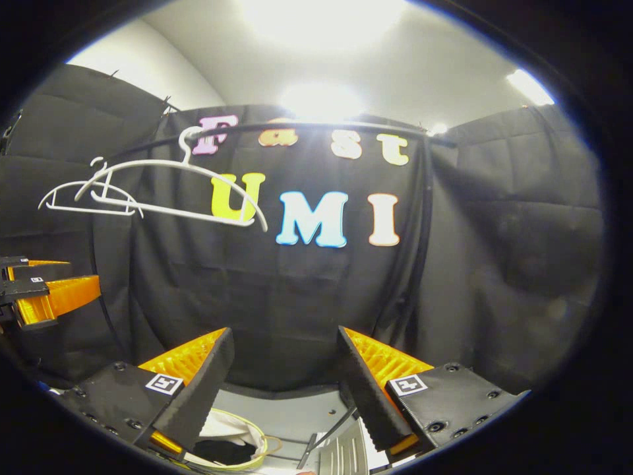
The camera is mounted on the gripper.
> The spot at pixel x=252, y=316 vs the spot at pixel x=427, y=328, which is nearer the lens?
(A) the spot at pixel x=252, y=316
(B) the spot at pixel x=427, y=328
B
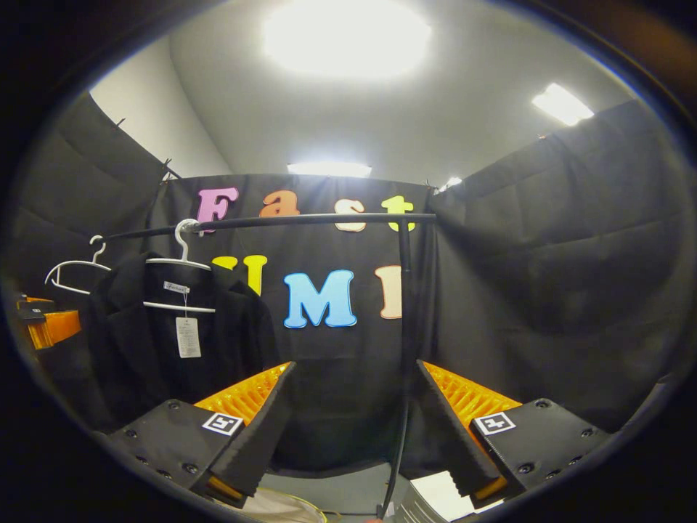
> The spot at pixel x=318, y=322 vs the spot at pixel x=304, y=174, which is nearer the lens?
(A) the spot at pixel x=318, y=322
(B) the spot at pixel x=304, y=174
A
